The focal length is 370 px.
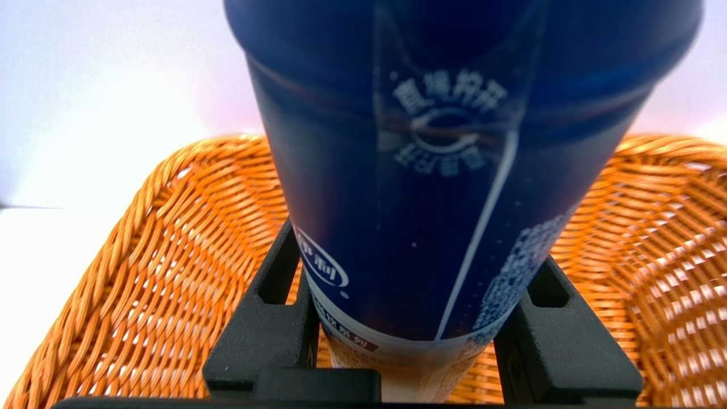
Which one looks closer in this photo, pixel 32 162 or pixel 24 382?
pixel 24 382

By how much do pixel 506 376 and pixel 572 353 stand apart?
0.019 m

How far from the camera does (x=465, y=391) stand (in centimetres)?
19.4

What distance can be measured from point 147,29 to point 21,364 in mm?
245

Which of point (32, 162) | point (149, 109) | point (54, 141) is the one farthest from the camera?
point (32, 162)

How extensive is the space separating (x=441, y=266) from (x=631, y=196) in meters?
0.178

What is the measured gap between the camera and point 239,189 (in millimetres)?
229

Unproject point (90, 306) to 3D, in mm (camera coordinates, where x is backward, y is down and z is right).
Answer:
(-167, 45, -126)

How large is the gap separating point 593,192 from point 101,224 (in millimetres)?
377

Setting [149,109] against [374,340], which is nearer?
[374,340]

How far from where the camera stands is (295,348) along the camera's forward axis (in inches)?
2.79

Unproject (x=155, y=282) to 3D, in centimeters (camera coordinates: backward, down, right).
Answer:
(-19.6, 4.0, -11.3)

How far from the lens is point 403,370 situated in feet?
0.261

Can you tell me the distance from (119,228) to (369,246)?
184mm

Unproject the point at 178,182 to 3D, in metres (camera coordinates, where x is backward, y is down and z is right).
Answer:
(-0.212, -0.014, -0.109)

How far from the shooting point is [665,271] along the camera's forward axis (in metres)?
0.185

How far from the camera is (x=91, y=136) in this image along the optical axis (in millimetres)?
257

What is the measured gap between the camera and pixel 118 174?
0.950ft

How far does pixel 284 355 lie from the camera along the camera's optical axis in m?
0.069

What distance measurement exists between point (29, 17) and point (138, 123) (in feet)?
0.233

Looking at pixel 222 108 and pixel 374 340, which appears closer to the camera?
pixel 374 340

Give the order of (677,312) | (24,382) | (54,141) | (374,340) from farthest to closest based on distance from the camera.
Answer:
(54,141), (677,312), (24,382), (374,340)

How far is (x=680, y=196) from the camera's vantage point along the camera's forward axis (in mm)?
175
